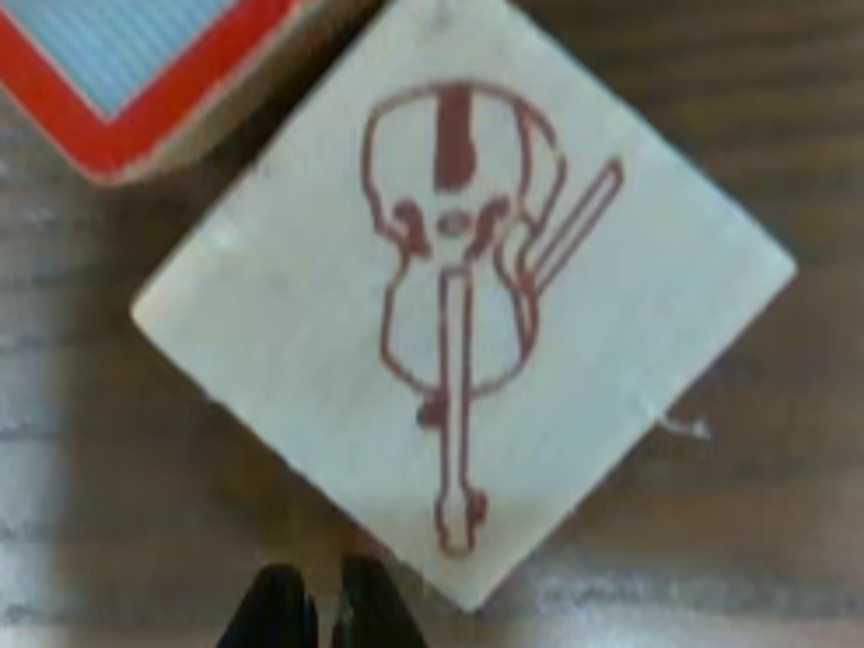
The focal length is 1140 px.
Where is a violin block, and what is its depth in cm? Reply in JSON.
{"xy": [470, 271], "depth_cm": 7.0}
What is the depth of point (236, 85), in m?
0.073
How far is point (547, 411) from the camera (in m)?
0.070
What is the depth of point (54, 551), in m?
0.106
